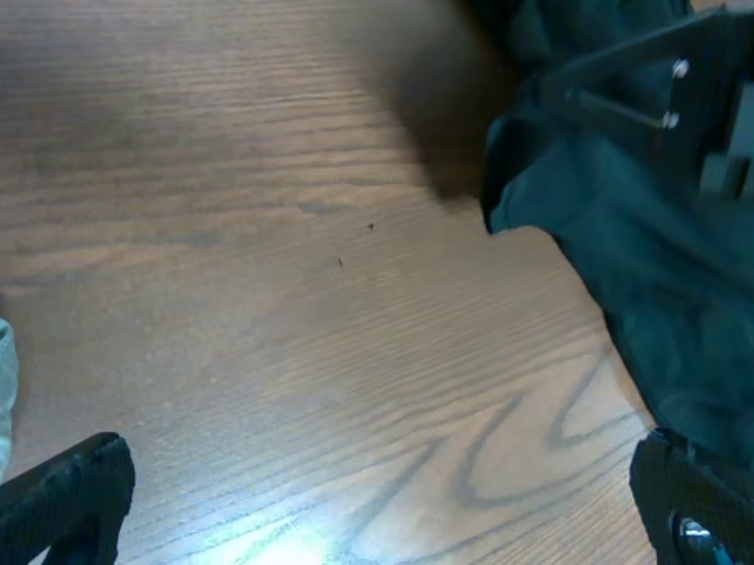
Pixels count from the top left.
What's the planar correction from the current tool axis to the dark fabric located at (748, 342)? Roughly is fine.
right 29 cm, down 17 cm
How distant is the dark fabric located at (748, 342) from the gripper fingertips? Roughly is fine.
44 cm
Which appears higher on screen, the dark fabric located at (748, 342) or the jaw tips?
the dark fabric located at (748, 342)
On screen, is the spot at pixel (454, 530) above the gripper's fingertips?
no
